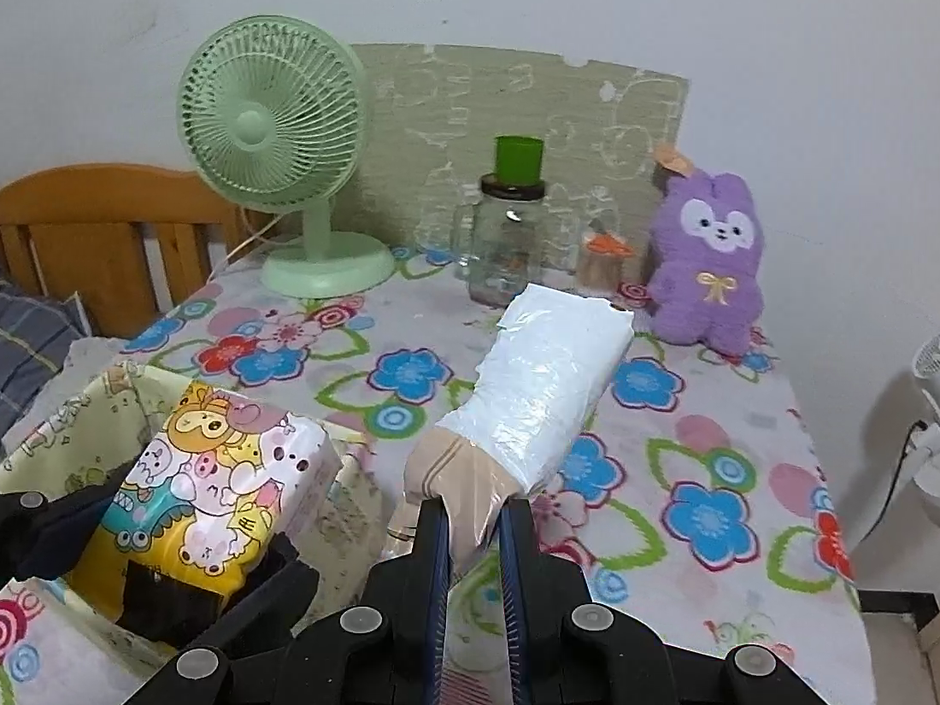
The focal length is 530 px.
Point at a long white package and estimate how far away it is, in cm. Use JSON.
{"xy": [554, 359], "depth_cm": 14.2}
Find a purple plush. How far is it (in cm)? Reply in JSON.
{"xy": [706, 228], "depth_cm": 53.3}
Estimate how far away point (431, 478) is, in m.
0.124
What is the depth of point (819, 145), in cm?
51.5
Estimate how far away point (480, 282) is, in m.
0.591
